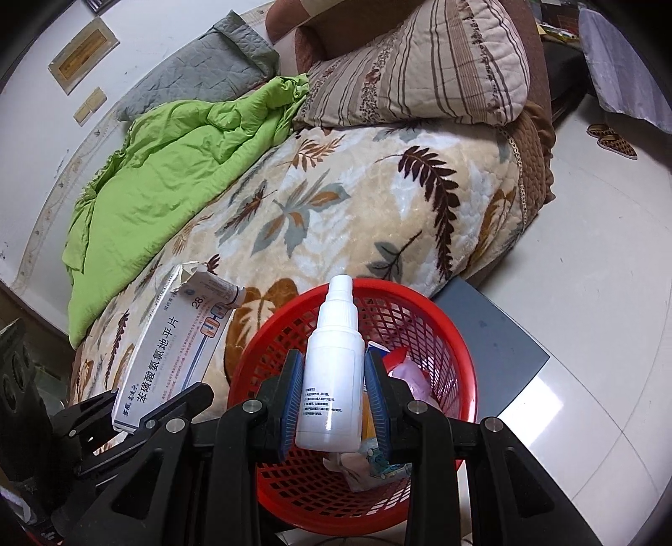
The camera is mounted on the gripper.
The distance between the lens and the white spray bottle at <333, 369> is 0.112m.
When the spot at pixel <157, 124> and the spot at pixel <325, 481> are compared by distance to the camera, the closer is the spot at pixel <325, 481>.
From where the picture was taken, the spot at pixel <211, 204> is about 0.615m away.
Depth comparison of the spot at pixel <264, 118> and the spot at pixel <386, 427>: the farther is the spot at pixel <264, 118>.
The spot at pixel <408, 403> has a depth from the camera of 0.080m.
